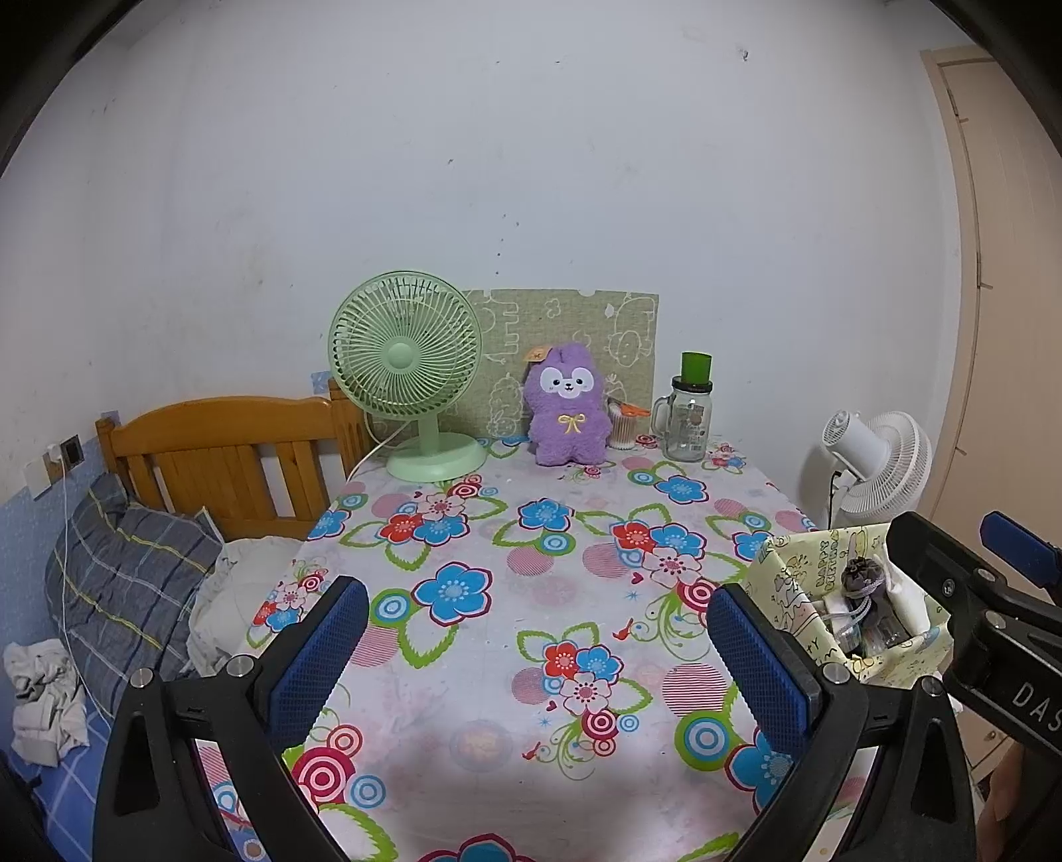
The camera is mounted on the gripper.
Operator: Give the pixel coordinates of a yellow patterned box. Answer absent if you can't see it.
Robot: (790,584)
Operator: Find the green desk fan and give the pixel. Answer absent if you can't see it.
Robot: (415,372)
Operator: Camera distance of the wooden bed headboard? No need to be exact. Answer absent if you can't see it.
Robot: About 29in.
Operator: Does the purple plush toy measure less than 2.1in from side to side? Answer absent if you can't see it.
Robot: No.
